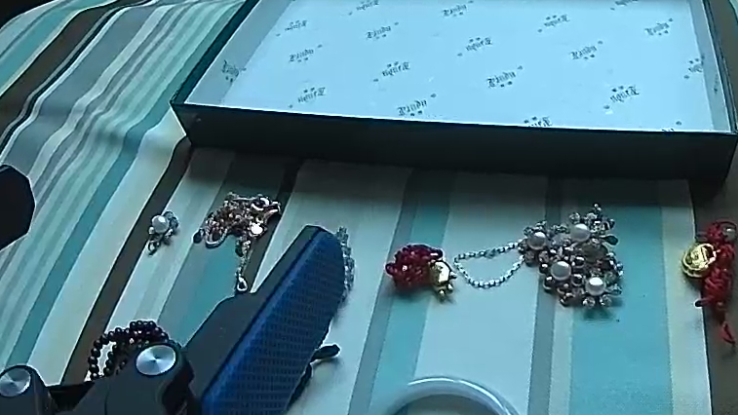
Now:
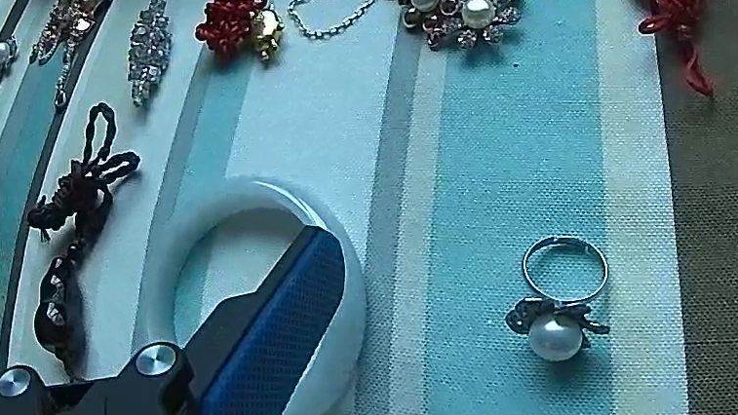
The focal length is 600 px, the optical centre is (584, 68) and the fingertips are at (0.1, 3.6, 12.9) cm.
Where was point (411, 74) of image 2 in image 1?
[550, 320]
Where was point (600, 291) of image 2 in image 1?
out of view
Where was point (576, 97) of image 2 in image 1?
[655, 343]
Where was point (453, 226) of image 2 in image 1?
[582, 413]
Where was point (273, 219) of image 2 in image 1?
[455, 402]
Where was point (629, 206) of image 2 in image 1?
[686, 406]
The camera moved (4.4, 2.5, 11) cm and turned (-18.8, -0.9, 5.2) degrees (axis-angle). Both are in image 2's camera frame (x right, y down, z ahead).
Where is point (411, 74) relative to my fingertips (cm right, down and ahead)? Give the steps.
Same point in image 1: (550, 320)
Lens distortion: large, but it has little effect on this depth
With the camera's turn undone = (550, 320) rotated by (18.8, 0.9, -5.2) degrees = (574, 111)
Parallax in x = 574 - 411 = 163 px
Pixels from centre = 574 - 584 = -10 px
Depth = (focal length * move right - pixels from centre * move ahead) / parallax = (600 * 4.4 - (-10) * 11) / 163 = (2640 - (-110)) / 163 = 2750 / 163 = 16.9 cm
Right of the camera = (x - centre x) * depth / focal length = (411 - 584) * 16.9 / 600 = -4.9 cm
Down from the camera = (y - centre y) * depth / focal length = (74 - 68) * 16.9 / 600 = 0.2 cm
Offset = (right, down, depth) - fingertips = (-4.9, 0.2, 16.9) - (0.1, 3.6, 12.9) = (-5.0, -3.4, 4.0) cm
Is that point where the fingertips would close? no
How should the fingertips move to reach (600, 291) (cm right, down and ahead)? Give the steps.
Same point in image 1: out of view, so can't triangulate
Estimated depth ≈ 12.4 cm
Right of the camera ≈ 0.3 cm
Down from the camera ≈ 4.9 cm
Offset = (right, down, depth) - fingertips = (0.3, 4.9, 12.4) - (0.1, 3.6, 12.9) = (0.2, 1.3, -0.5) cm
Is that point where the fingertips would close? maybe
